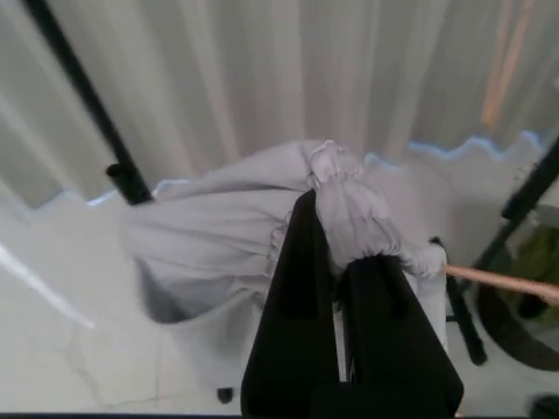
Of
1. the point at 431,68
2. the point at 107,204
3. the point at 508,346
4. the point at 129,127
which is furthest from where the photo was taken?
the point at 107,204

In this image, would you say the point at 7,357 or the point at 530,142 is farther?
the point at 530,142

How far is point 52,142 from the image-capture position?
123.1cm

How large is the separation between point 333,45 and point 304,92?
6.41 inches

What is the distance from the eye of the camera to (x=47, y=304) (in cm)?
122.4

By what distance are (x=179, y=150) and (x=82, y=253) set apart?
48.7 cm

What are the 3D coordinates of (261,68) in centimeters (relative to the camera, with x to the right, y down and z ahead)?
(-5.2, -42.2, 112.8)

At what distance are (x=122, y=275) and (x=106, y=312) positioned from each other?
0.126 meters

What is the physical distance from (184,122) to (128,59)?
0.815 feet

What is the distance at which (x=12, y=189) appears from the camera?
1.344 metres

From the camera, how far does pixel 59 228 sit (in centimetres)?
137.7

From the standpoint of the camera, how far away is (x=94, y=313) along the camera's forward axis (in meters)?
1.197

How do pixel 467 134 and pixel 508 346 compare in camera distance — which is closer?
pixel 508 346

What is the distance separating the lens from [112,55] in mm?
1046

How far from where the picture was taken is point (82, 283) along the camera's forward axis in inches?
49.47

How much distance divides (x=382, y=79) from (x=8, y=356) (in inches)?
55.35

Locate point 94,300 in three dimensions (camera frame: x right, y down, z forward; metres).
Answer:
(-0.588, 0.293, 1.221)

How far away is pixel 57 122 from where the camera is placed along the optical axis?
1187 millimetres

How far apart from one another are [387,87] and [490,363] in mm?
884

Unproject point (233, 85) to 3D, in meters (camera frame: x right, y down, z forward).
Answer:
(-0.134, -0.368, 1.128)

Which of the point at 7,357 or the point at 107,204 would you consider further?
the point at 107,204

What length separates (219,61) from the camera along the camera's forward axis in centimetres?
104.7

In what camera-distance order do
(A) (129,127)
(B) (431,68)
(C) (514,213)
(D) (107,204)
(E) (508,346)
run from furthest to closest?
(D) (107,204), (A) (129,127), (B) (431,68), (E) (508,346), (C) (514,213)
